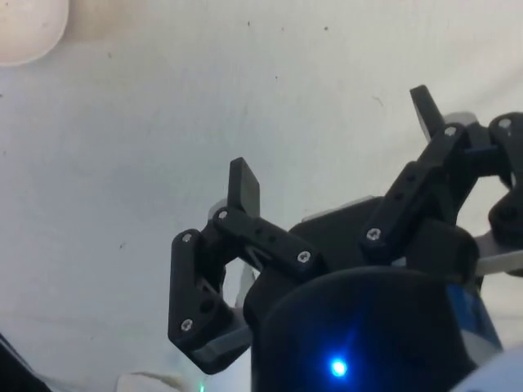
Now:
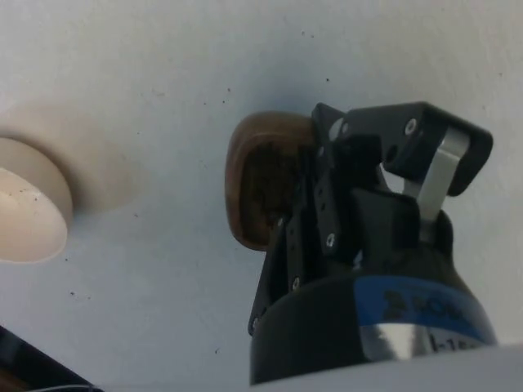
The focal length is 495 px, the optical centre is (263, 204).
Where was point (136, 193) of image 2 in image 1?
[123, 32]
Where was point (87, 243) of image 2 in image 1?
[39, 81]
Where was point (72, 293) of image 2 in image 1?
out of view
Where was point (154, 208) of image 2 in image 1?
[135, 54]
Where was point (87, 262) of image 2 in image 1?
[27, 105]
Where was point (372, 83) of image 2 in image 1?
out of view
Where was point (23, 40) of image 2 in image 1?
out of view
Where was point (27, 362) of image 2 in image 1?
out of view
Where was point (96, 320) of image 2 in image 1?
[1, 185]
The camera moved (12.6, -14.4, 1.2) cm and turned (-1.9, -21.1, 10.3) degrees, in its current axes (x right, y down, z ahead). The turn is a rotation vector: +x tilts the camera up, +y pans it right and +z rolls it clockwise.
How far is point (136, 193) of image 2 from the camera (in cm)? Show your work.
Same point in image 1: (123, 32)
Lens distortion: small
Without the rotation = (123, 32) rotated by (1.9, 21.1, -10.3) degrees = (279, 32)
Shift in y = 32 − 193 = -161 px
Pixels from centre = 32 − 204 = -172 px
Depth = (focal length × move down − pixels from centre × move ahead) / shift = (495 × (-14.4) − (-172) × 1.2) / (-161) = (-7128 − (-206.4)) / (-161) = -6921.6 / (-161) = 43.0 cm
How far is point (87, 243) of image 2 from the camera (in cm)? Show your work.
Same point in image 1: (39, 81)
Lens distortion: small
Without the rotation = (39, 81) rotated by (1.9, 21.1, -10.3) degrees = (216, 99)
Shift in y = 99 − 243 = -144 px
Pixels from centre = 99 − 204 = -105 px
Depth = (focal length × move down − pixels from centre × move ahead) / shift = (495 × (-14.4) − (-105) × 1.2) / (-144) = (-7128 − (-126)) / (-144) = -7002 / (-144) = 48.6 cm
